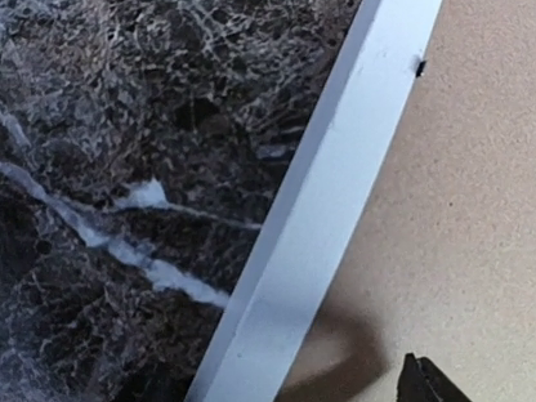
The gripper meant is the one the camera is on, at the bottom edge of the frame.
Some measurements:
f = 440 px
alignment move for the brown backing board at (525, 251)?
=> 7.2 cm to the right / 1.1 cm up
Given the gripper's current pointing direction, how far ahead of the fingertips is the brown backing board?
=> roughly 3.2 cm
